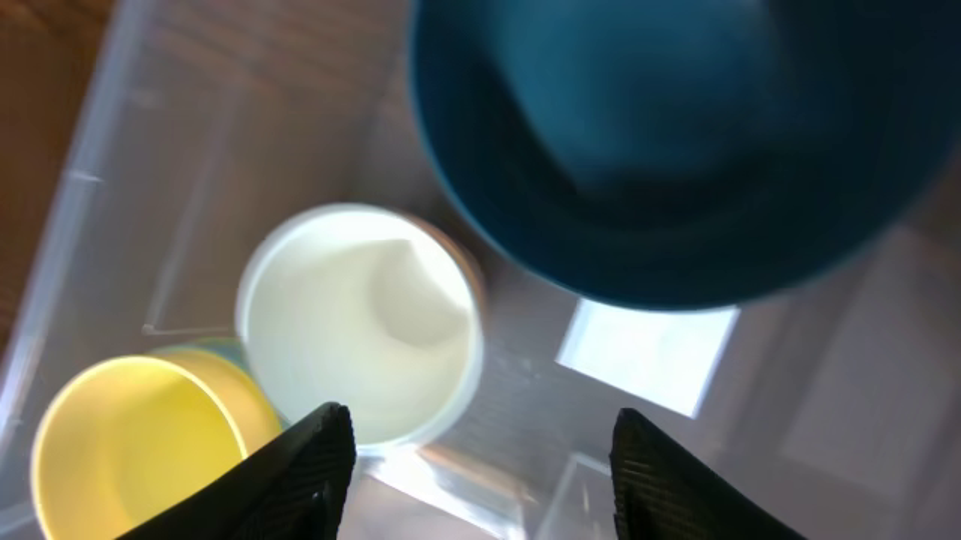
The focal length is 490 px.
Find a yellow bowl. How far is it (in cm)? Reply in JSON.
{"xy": [158, 419], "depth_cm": 19.0}
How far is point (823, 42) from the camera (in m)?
0.180
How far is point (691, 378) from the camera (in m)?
0.239
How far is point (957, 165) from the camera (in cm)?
22.0
